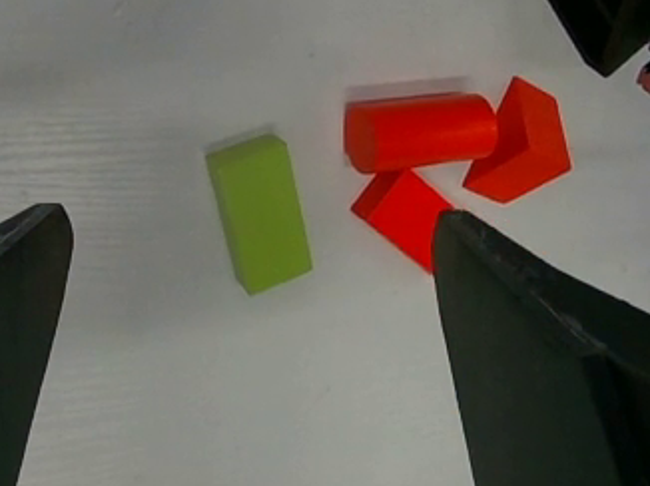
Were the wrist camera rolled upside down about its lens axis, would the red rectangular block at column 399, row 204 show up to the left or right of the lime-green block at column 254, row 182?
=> left
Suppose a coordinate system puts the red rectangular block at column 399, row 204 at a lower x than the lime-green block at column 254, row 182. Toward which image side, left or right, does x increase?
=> left
